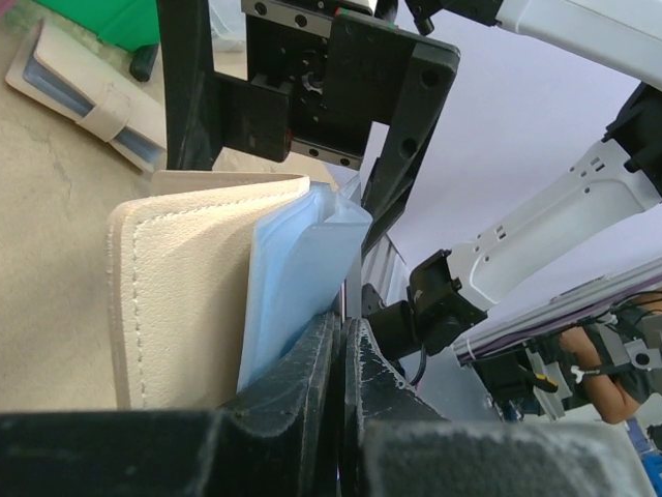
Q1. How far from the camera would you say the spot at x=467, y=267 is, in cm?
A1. 45.2

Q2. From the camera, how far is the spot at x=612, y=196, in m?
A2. 0.369

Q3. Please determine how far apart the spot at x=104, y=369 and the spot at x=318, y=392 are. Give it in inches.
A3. 9.0

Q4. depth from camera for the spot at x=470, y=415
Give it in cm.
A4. 74.4

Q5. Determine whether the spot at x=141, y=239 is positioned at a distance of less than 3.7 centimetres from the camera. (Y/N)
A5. N

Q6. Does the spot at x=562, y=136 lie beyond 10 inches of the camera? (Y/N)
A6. Y

